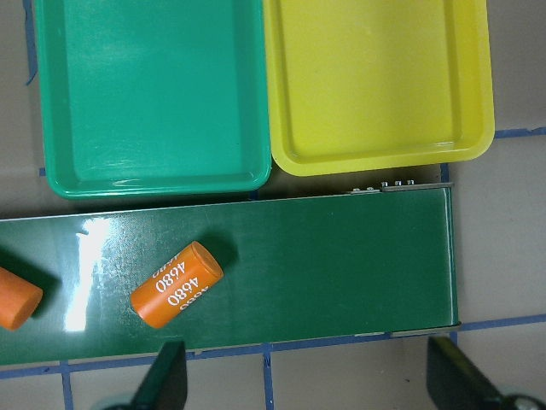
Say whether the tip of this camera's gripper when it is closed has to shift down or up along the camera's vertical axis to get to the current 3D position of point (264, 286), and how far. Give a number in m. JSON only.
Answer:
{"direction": "down", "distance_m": 0.027}

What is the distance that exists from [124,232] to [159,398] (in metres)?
0.32

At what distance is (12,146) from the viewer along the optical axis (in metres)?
0.46

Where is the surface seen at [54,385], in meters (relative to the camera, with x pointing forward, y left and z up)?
(0.473, 0.264, -0.216)

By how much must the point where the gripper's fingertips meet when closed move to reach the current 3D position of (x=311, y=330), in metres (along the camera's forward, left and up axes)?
(0.257, -0.027, -0.074)

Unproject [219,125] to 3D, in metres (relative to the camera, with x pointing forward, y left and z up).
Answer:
(0.464, 0.064, 0.094)

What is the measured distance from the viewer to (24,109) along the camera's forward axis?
0.46 metres

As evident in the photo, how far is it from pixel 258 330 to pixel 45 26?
0.40 metres

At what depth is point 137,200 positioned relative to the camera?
465 millimetres

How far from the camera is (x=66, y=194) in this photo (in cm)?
43.8

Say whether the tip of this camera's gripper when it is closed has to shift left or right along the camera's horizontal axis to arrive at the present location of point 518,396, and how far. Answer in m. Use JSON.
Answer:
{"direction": "right", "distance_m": 0.053}

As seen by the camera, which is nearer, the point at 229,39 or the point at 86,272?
the point at 86,272

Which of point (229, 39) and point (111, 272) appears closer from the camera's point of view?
point (111, 272)

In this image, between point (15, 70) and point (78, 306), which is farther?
point (15, 70)

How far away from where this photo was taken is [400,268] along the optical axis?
422 millimetres

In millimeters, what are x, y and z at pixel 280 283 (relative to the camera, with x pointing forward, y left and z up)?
(415, -6, -81)

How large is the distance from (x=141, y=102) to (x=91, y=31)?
0.10 meters

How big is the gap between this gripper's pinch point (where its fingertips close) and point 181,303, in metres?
0.25

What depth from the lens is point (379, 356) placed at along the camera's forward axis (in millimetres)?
492

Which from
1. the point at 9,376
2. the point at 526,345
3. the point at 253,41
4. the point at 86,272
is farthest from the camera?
the point at 526,345

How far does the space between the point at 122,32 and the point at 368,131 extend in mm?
308

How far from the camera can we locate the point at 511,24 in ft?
1.58

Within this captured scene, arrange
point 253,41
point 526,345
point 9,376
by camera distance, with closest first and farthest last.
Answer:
1. point 253,41
2. point 9,376
3. point 526,345

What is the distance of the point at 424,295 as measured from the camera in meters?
0.42

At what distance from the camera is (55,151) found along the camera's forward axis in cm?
44.0

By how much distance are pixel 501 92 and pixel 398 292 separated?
28.0 cm

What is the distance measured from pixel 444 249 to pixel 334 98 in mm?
212
